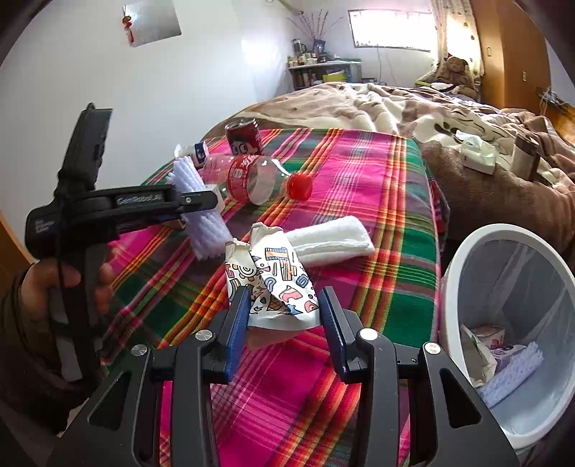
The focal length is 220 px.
- nearest to cam (the counter near [359, 172]|the trash bin near [464, 259]): the trash bin
- lens-to-printed paper cup near [273, 284] distance: 113 mm
- camera-to-plastic bottle near [259, 178] distance: 241 mm
- the surface at [197, 207] camera distance: 191 mm
- the surface at [335, 57] or the surface at [420, 335] farther away: the surface at [335, 57]
- the surface at [225, 367] distance from lens: 63 mm
- which nearer the surface at [178, 368] vs the surface at [137, 104]: the surface at [178, 368]
